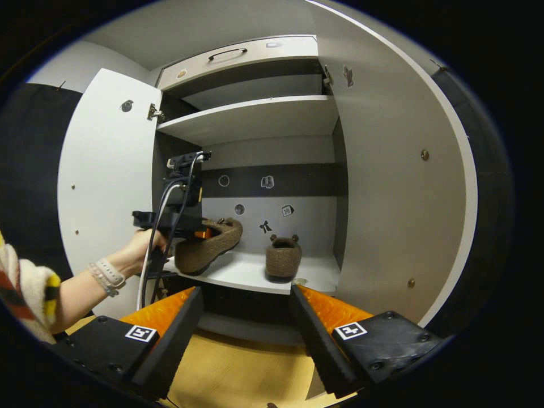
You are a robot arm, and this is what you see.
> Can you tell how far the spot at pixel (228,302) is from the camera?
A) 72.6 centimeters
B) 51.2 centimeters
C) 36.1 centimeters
B
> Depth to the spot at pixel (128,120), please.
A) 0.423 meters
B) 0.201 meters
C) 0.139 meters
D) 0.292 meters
D
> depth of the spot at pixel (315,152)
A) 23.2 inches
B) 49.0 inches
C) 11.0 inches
A
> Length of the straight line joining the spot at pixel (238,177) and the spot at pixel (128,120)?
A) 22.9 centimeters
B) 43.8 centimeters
B
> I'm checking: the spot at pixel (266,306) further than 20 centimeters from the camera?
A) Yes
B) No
A
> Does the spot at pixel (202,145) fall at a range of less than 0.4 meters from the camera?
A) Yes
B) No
B
